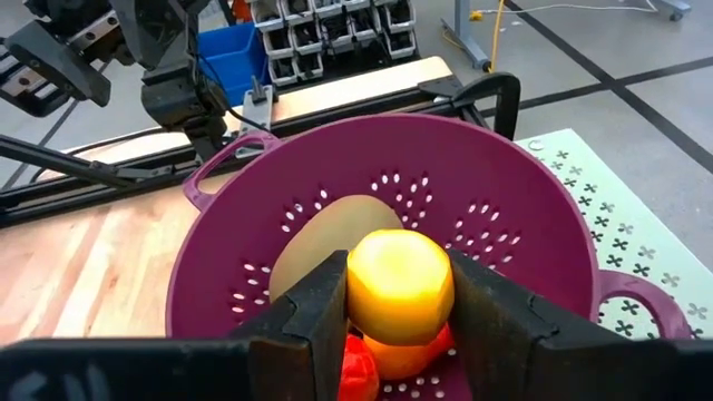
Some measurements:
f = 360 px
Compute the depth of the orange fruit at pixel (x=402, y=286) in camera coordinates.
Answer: 0.09 m.
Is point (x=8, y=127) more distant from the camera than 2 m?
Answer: Yes.
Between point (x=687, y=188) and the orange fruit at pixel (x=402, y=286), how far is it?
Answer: 1.77 m.
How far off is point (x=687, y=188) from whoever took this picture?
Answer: 1.35 m.
